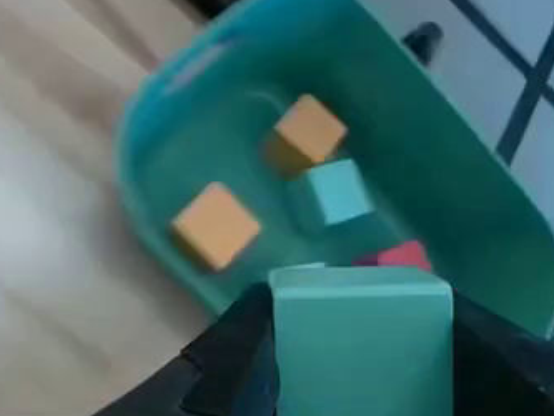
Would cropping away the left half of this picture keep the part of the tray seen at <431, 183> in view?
yes
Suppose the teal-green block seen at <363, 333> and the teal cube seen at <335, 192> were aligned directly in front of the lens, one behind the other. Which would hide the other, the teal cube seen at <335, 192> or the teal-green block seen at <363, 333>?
the teal-green block
